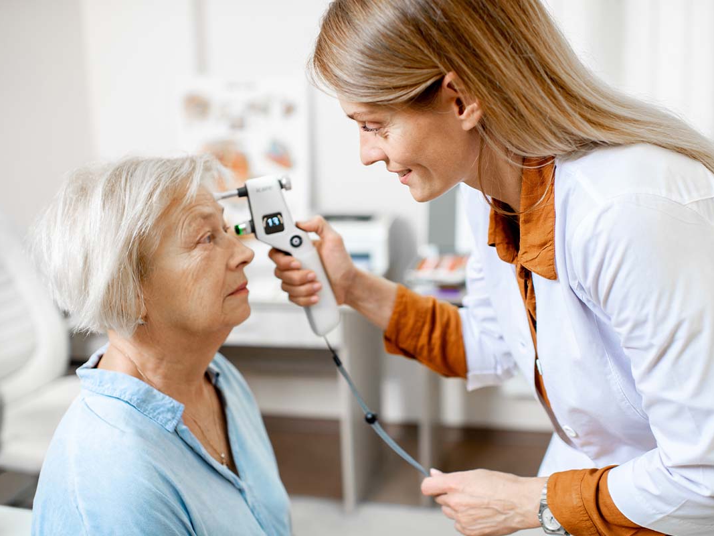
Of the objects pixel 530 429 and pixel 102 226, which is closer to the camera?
pixel 102 226

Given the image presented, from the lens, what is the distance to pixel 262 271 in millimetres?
2618

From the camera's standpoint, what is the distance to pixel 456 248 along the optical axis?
2.59 meters

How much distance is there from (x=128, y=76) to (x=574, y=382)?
2.41 m

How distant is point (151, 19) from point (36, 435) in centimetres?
168

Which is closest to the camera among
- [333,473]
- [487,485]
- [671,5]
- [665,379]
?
[665,379]

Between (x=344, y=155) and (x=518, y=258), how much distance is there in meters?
1.77

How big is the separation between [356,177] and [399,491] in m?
1.20

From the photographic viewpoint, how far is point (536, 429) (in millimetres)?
2796

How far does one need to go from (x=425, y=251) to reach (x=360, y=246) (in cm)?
28

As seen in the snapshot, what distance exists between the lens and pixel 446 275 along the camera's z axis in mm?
2305

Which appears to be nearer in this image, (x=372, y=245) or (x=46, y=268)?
(x=46, y=268)

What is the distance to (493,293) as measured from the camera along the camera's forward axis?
124 cm

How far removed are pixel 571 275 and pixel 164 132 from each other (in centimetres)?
228

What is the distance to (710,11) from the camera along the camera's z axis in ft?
7.33

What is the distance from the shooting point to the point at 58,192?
108cm

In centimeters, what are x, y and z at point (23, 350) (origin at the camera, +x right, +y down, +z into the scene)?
(-101, 25, 211)

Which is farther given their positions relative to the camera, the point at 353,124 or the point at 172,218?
the point at 353,124

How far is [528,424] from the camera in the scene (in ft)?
9.21

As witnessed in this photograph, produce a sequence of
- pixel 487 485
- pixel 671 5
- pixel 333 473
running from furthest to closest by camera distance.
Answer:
1. pixel 333 473
2. pixel 671 5
3. pixel 487 485

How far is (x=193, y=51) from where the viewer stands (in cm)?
272

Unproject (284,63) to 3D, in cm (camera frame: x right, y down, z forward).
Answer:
(-28, -79, 270)

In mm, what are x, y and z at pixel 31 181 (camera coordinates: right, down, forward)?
(-1474, -389, 3150)
